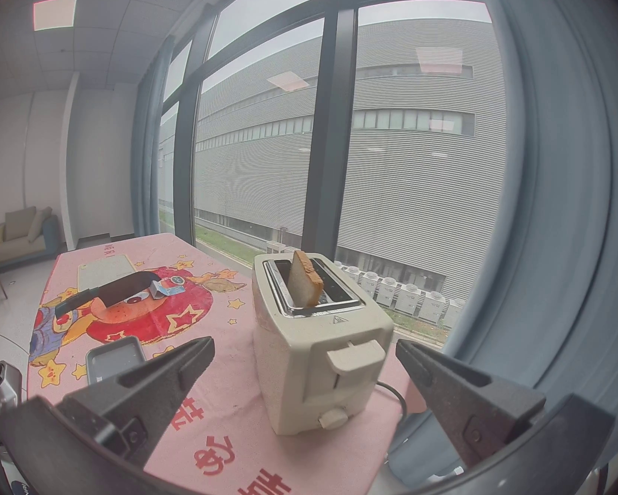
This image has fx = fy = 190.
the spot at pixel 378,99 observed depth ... 576 millimetres
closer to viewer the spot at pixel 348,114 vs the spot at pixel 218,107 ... the spot at pixel 348,114
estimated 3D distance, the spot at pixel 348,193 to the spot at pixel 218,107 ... 1226 millimetres
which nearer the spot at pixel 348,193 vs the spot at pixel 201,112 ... the spot at pixel 348,193
